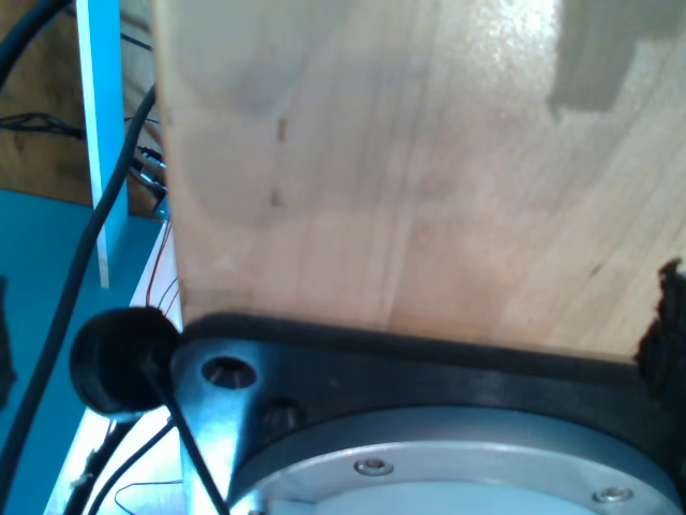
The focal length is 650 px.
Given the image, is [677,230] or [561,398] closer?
[677,230]

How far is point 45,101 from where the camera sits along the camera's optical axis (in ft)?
3.04

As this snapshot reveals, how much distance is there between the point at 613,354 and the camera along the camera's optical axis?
137 millimetres

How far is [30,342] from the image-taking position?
98.0cm

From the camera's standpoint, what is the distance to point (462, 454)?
13.8cm

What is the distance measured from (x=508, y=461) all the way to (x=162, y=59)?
104 mm

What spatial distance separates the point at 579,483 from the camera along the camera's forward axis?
0.472ft

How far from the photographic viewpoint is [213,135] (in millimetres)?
106

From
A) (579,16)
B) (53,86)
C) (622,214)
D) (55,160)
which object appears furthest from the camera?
(55,160)

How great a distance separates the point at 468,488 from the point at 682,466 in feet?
0.18

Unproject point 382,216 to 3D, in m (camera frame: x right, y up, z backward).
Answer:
(0.007, 0.008, -0.115)

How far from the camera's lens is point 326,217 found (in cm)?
11.6

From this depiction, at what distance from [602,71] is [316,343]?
7.3 cm

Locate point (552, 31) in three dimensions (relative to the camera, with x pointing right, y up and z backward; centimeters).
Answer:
(2.9, 3.2, -9.1)

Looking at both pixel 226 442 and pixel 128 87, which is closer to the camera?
pixel 226 442

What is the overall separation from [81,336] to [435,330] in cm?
7.8

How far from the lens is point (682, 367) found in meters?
0.12

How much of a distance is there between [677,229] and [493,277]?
32mm

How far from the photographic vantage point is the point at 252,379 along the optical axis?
0.465 feet

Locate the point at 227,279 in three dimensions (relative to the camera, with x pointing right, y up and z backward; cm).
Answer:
(-2.2, -0.3, -12.8)

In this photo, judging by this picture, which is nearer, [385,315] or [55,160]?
[385,315]

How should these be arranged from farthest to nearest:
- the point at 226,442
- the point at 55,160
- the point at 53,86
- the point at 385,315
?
1. the point at 55,160
2. the point at 53,86
3. the point at 226,442
4. the point at 385,315

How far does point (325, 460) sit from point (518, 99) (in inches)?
3.39
